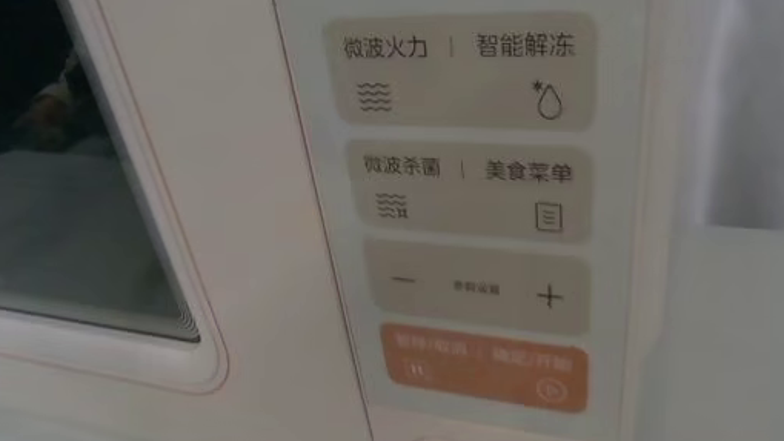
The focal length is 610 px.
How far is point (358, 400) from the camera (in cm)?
19.0
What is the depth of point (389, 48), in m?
0.12
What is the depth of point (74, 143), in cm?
17.9
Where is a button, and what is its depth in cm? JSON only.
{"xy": [514, 291], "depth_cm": 14.9}
